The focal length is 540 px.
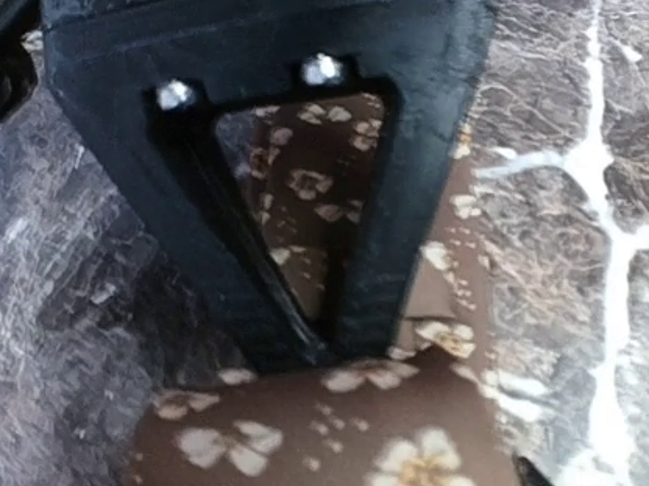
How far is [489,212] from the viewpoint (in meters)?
0.129

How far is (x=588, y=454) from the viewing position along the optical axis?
9.8 centimetres

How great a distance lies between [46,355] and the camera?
4.74 inches

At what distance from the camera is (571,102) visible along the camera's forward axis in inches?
5.73

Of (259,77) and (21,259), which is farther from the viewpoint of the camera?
(21,259)

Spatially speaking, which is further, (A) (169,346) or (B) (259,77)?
(A) (169,346)

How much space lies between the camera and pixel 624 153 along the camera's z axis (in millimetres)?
134

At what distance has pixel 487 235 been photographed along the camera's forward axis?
126mm

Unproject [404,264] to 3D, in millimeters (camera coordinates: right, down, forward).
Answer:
(12, 3, 83)

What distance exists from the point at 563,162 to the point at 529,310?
0.150 feet

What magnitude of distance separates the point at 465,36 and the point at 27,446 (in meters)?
0.126

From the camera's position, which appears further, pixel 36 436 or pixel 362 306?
pixel 36 436

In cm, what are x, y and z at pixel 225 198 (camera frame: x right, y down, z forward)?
(-1.7, -0.7, 8.8)

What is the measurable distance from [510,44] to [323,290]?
10.8cm

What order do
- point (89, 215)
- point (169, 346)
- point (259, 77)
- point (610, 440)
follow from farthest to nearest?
point (89, 215) > point (169, 346) > point (610, 440) > point (259, 77)

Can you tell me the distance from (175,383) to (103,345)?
0.022 m

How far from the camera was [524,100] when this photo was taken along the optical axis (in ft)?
0.481

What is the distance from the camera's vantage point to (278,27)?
0.212 ft

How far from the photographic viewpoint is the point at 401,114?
0.071m

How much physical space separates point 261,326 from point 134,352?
46 mm

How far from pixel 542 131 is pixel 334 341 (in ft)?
0.298

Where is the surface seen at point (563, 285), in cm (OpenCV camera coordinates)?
(5.6, 1.1, 11.8)

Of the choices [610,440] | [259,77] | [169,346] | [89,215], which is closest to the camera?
[259,77]
